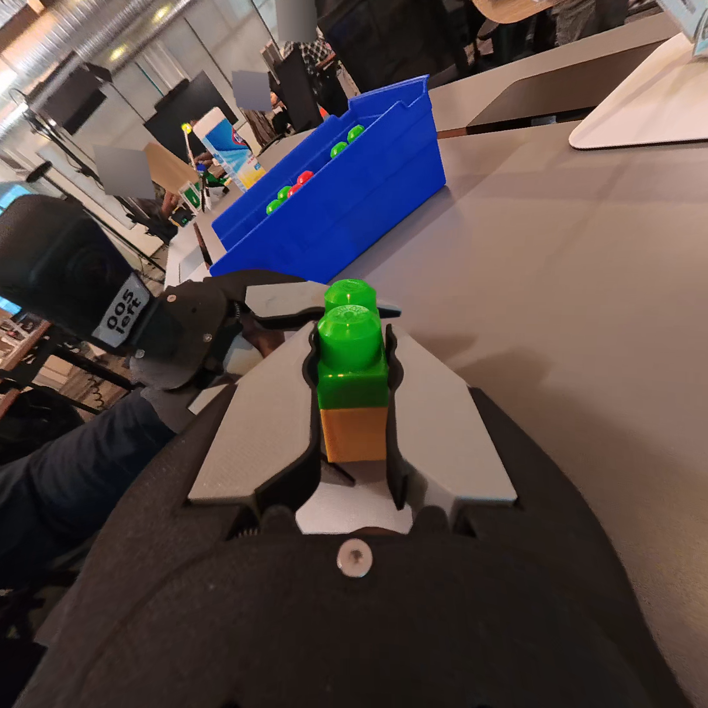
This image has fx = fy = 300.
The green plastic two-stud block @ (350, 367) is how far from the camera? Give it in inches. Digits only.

4.8

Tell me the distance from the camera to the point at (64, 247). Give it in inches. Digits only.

4.7

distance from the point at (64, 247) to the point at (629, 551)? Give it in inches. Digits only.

9.9

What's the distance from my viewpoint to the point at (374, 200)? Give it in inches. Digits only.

12.8

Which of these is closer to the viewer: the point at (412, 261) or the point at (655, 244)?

point at (655, 244)

